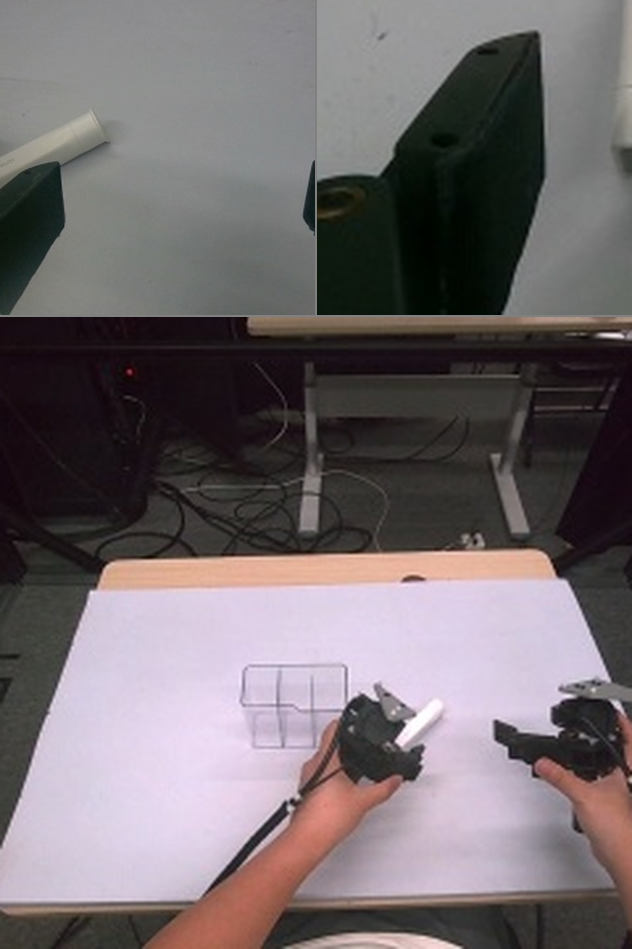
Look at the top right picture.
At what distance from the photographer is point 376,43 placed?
15.7 centimetres

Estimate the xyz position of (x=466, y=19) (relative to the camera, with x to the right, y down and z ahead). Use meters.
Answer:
(-0.002, -0.031, 0.153)

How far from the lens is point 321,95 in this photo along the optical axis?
0.510 feet

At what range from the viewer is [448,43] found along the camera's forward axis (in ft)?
0.500

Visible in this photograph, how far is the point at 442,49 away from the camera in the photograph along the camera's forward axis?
152 mm

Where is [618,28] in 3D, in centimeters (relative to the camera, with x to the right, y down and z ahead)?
(3.1, -2.9, 14.3)

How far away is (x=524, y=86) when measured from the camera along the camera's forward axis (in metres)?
0.093

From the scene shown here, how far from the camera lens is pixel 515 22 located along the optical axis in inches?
5.92

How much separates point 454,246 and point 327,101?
0.086 metres

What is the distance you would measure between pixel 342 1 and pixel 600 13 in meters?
0.060

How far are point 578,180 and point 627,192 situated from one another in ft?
0.033

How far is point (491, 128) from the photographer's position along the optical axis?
3.15 inches

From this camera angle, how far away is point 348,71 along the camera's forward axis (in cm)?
15.6

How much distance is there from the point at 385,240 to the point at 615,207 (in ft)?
0.234

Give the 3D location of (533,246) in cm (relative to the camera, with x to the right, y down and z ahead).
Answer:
(1.2, 1.7, 13.3)

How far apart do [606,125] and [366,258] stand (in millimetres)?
80

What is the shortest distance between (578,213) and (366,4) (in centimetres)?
7.1

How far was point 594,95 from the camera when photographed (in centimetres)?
14.0
